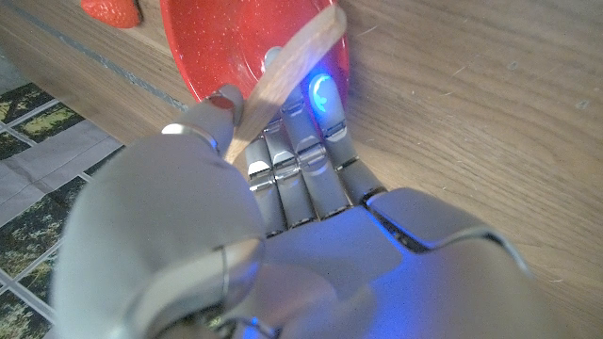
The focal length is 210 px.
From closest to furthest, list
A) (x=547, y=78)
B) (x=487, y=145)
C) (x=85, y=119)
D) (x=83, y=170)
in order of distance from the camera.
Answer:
1. (x=547, y=78)
2. (x=487, y=145)
3. (x=83, y=170)
4. (x=85, y=119)

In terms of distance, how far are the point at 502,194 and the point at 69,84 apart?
79.5 cm

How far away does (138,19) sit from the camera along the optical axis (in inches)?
9.78

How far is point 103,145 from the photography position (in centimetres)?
56.5

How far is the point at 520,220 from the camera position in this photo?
18.7 cm

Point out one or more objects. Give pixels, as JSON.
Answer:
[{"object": "wooden spoon", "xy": [286, 72]}]

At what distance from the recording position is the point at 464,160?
0.585ft

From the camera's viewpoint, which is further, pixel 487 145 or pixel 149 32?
pixel 149 32

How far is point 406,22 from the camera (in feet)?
0.467

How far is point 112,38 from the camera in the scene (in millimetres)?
307

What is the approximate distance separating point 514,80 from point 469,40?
1.47 inches

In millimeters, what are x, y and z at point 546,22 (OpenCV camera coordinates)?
(136, -76, 115)

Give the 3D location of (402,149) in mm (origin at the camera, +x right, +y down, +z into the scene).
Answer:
(100, -22, 199)

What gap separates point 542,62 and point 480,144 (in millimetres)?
57

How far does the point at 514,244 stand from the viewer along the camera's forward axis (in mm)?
203

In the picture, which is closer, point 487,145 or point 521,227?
point 487,145

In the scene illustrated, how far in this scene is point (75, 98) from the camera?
524mm

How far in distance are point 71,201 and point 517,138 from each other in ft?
2.416
